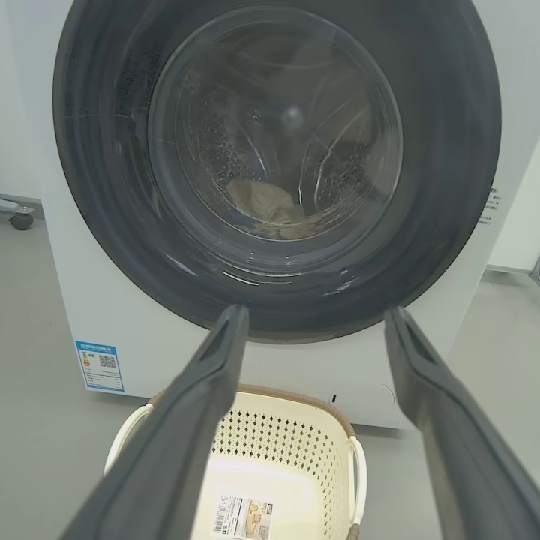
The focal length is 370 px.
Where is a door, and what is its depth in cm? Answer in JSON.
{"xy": [82, 151], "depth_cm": 40.2}
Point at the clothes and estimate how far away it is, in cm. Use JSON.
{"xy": [266, 202], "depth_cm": 49.6}
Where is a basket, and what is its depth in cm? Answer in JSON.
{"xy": [285, 442], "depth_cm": 56.6}
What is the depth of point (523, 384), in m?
0.845
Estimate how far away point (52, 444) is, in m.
0.571
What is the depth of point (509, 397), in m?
0.802
